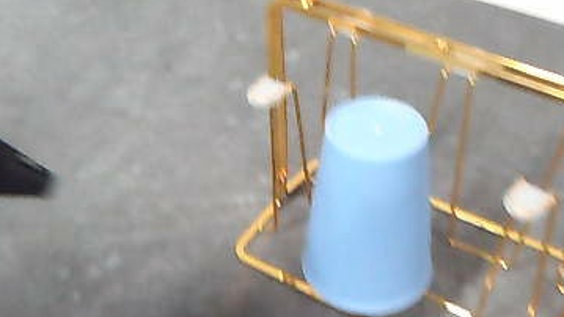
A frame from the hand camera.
**Is the blue cup at (368, 262)'s width under 1 inch?
Options: Yes | No**
No

**What is the longest dimension of the blue cup at (368, 262)?
Options: 11.0 inches | 5.1 inches | 23.5 inches**
5.1 inches

**Distance of the blue cup at (368, 262) from the lens?
Options: 5.4 inches | 9.3 inches | 16.0 inches | 3.2 inches**
16.0 inches

